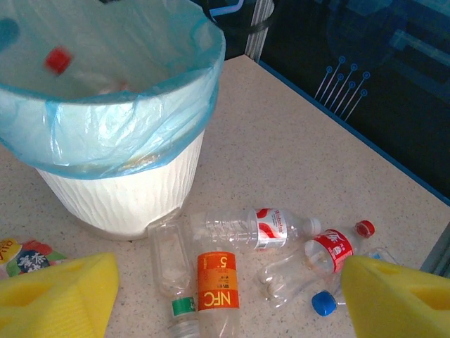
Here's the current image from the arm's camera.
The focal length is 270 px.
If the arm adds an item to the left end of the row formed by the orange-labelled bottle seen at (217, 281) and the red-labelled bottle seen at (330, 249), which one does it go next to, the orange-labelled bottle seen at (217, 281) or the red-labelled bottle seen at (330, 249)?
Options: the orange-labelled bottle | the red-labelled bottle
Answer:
the orange-labelled bottle
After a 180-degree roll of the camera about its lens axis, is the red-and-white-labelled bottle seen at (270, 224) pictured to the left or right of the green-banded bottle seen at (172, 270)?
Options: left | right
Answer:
left
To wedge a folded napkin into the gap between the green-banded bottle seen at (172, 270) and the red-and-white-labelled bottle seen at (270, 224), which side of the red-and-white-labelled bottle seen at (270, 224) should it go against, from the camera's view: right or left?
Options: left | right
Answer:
left
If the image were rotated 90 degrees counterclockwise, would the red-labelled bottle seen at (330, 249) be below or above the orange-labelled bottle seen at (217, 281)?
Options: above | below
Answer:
above
